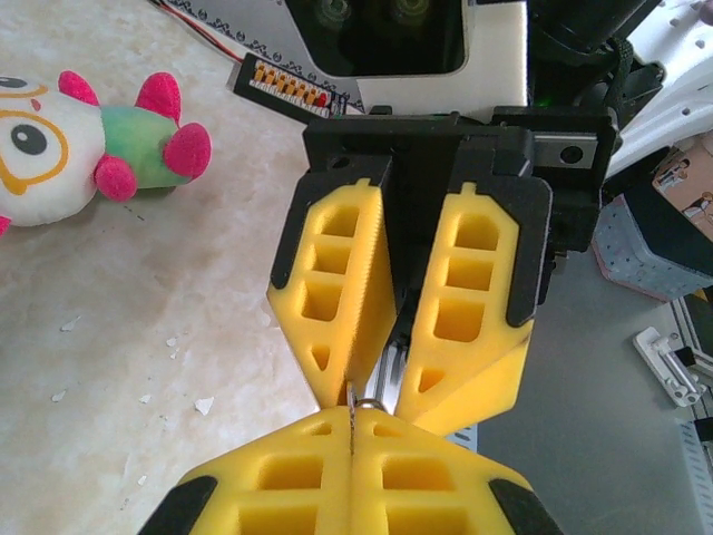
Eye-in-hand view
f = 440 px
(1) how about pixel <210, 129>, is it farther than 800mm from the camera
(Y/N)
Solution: N
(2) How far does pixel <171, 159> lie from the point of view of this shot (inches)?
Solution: 14.4in
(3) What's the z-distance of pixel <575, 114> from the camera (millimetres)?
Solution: 126mm
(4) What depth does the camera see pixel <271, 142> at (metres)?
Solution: 0.515m
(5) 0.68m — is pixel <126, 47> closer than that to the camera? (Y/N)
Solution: Y
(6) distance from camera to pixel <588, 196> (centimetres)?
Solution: 13.6cm
